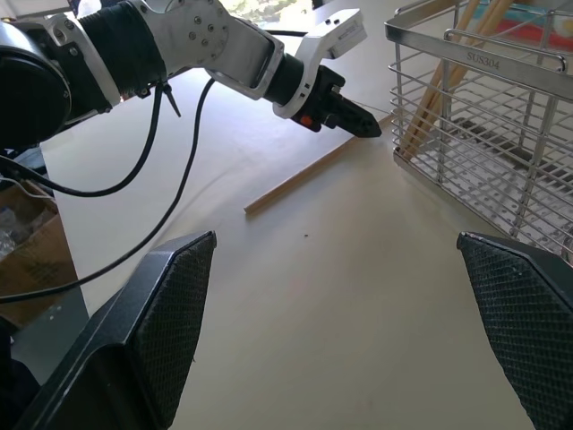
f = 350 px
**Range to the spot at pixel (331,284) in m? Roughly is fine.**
0.28 m

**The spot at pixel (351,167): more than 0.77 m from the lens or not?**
no

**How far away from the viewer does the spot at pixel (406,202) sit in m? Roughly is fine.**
0.32 m

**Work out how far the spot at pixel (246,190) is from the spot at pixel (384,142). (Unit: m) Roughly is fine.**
0.16 m

